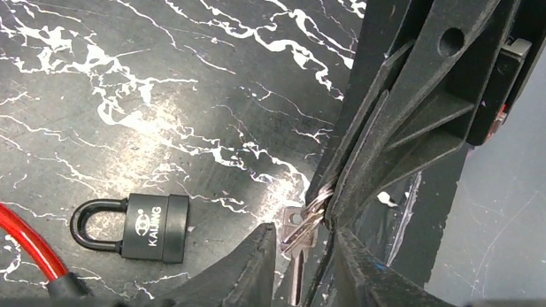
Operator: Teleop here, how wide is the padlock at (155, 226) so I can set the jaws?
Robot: Around 0.050 m across.
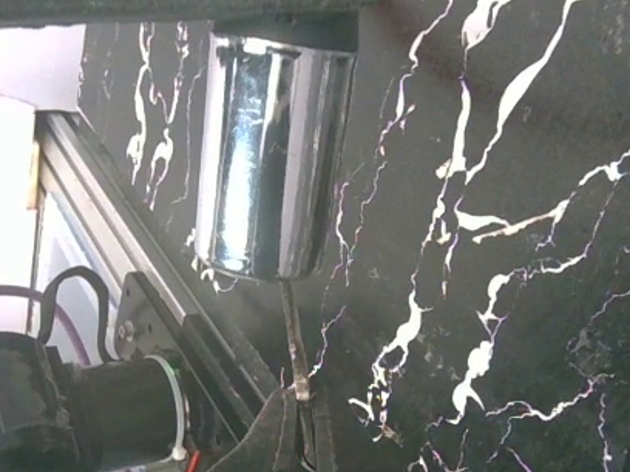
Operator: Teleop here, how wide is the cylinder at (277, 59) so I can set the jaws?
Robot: Around 0.023 m across.
